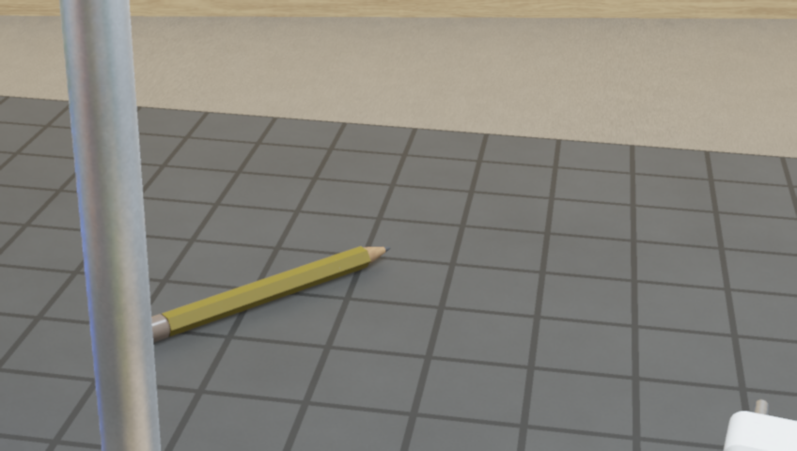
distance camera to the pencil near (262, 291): 47.1 centimeters
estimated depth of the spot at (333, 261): 49.0 centimeters
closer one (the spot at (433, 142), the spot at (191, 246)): the spot at (191, 246)
